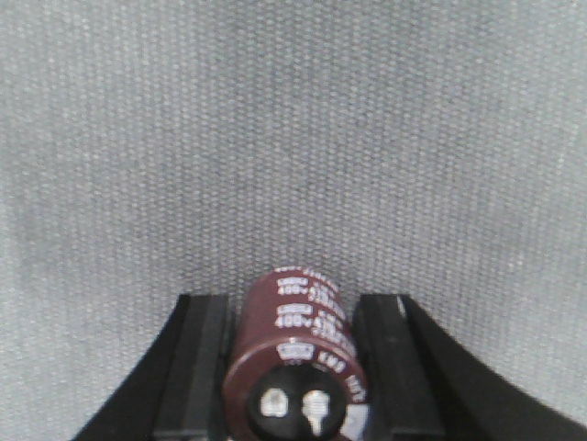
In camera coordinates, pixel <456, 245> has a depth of 5.0 in.
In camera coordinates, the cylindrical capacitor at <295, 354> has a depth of 3.4 in.
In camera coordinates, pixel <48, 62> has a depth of 4.6 in.
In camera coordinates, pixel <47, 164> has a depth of 4.8 in.
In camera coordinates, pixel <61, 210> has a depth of 4.9 in.
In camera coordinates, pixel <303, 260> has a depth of 5.0 in.
